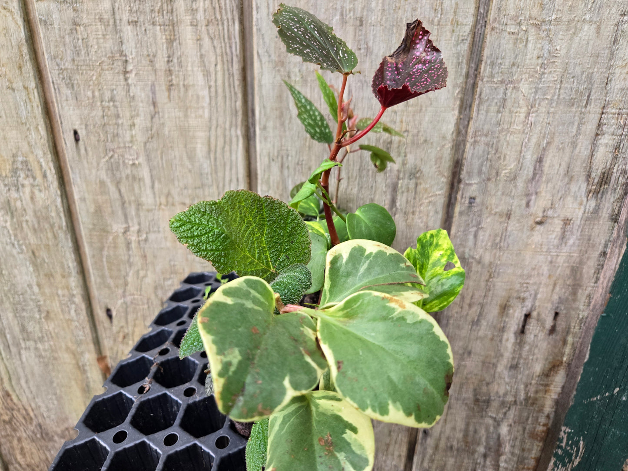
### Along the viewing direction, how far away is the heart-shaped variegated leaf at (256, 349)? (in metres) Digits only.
0.233

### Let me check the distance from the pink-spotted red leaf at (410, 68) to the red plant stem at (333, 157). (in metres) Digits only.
0.091

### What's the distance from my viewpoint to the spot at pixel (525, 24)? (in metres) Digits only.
0.461

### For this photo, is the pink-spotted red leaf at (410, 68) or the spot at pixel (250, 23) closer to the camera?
pink-spotted red leaf at (410, 68)

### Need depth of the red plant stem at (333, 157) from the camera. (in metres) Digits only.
0.360

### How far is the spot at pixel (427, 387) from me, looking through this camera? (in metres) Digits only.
0.244

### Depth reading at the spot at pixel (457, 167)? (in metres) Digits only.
0.527

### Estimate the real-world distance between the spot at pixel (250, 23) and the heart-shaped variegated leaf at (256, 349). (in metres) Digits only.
0.402

